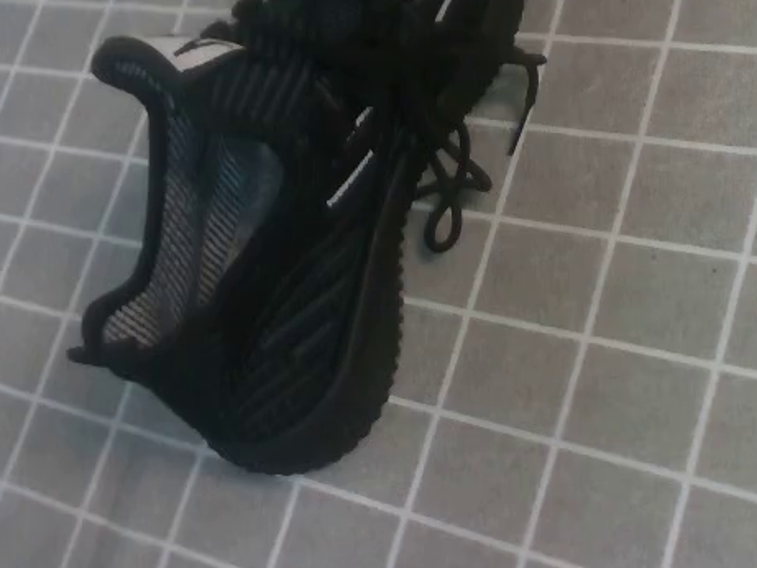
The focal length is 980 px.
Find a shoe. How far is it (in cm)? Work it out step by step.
Position in the image: (302, 117)
Edges: (104, 45), (460, 221)
Span in pixels = sqrt((460 - 104)^2 + (221 - 45)^2) = 397 px
Real span: about 14.1 cm
Depth = focal length * real span / span in pixels = 980 * 14.1 / 397 = 34.8 cm
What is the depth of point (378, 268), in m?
0.37
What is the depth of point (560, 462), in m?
0.35
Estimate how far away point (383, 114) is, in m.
0.37
